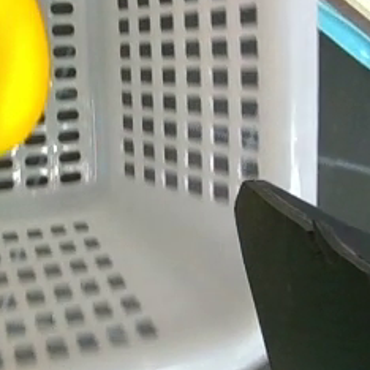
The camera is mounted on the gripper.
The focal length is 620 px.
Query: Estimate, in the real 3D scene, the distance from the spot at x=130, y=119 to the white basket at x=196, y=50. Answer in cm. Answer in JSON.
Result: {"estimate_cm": 4.7}
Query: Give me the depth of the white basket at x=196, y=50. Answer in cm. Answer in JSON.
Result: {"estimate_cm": 22.8}
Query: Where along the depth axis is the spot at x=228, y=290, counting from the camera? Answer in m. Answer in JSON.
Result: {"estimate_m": 0.212}
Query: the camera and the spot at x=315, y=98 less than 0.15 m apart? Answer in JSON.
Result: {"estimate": false}
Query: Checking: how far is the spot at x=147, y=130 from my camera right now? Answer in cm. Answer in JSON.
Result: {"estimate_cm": 25.2}
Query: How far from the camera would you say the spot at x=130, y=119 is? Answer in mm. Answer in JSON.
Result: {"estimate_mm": 260}
